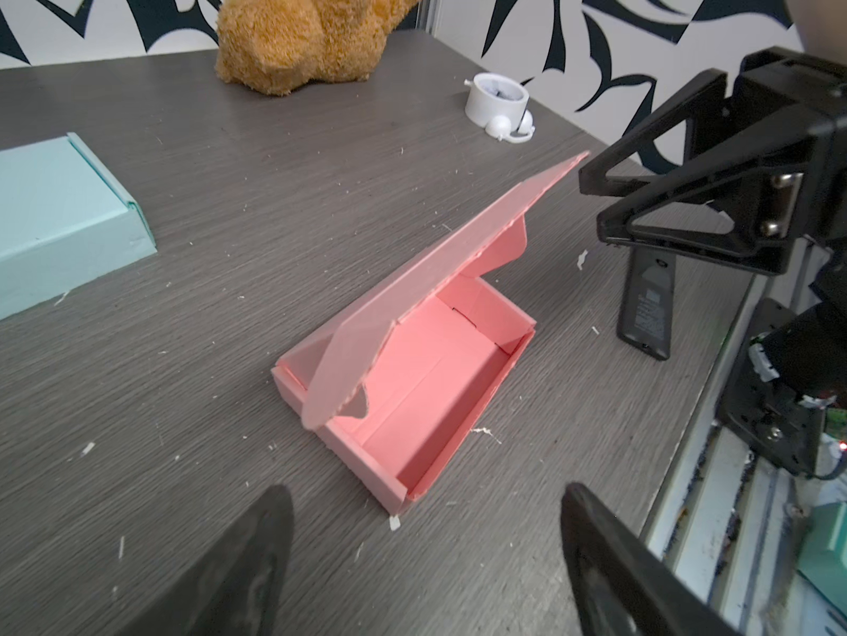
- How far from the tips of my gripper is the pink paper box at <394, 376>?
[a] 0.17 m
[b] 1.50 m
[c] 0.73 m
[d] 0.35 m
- [a] 0.17 m
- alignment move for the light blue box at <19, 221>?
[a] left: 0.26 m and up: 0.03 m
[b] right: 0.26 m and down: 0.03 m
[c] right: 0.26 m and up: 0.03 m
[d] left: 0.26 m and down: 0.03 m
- [a] left: 0.26 m and up: 0.03 m
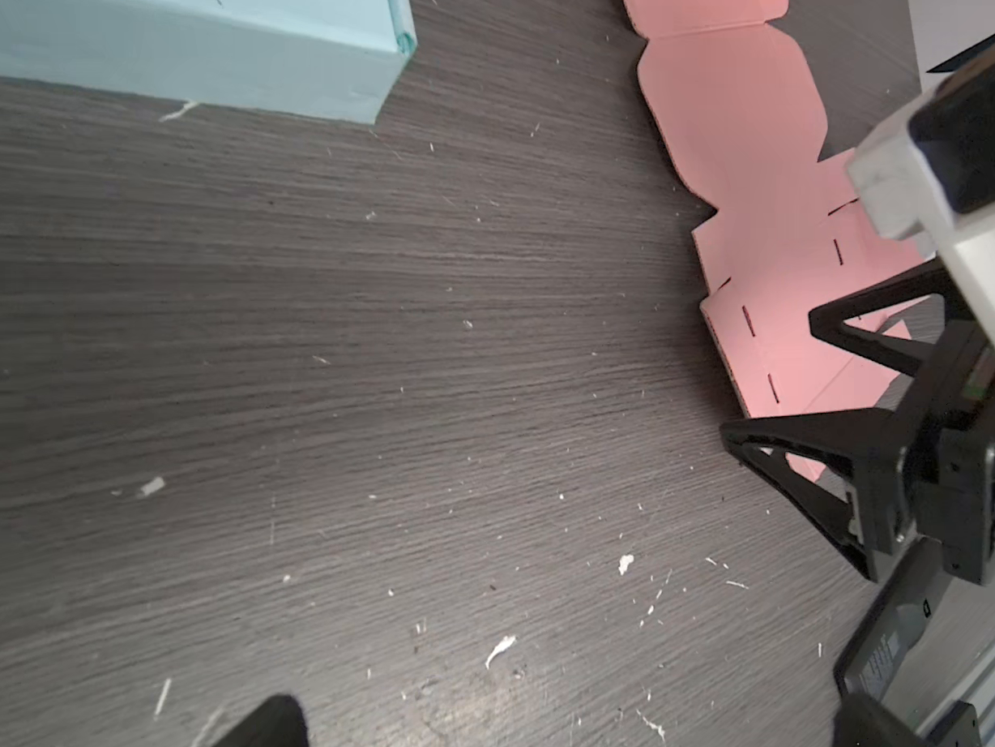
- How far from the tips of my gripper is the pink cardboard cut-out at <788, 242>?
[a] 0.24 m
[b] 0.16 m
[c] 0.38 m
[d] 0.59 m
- [c] 0.38 m
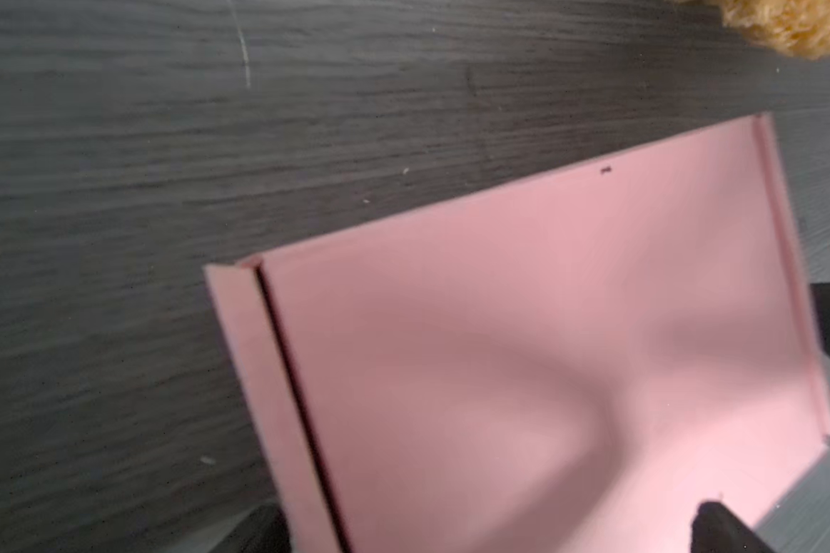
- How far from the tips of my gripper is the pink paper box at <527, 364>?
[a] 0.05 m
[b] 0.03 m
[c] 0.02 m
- [b] 0.03 m
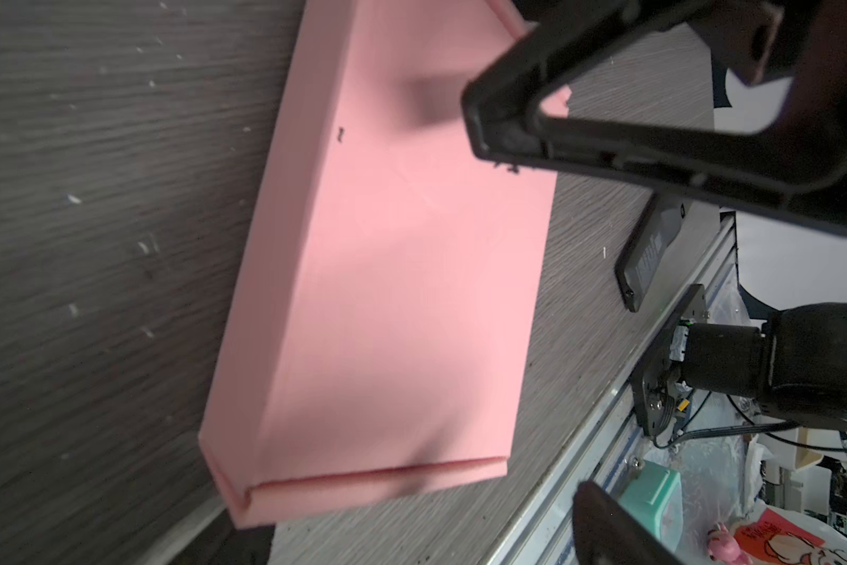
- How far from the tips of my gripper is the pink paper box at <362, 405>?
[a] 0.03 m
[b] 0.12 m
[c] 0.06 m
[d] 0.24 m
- [a] 0.03 m
